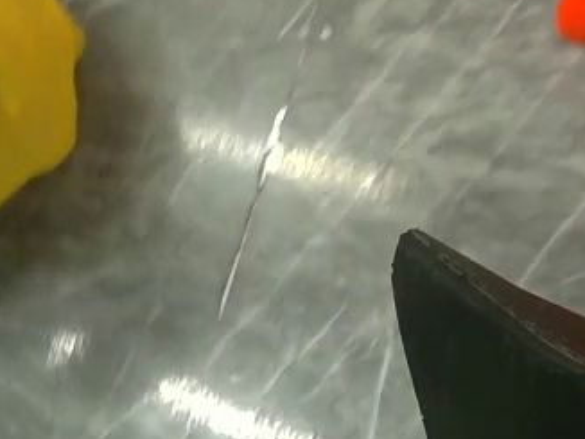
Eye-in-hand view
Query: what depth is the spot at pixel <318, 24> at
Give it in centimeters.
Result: Approx. 35 centimeters.
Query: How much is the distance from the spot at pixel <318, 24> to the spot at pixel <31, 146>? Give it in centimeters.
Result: Approx. 15 centimeters.
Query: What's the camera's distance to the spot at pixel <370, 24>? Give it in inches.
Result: Approx. 13 inches.
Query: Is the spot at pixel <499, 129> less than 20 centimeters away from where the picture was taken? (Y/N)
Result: N.
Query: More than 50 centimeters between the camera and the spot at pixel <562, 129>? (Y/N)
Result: N.
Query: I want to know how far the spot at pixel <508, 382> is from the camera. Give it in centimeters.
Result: Approx. 10 centimeters.
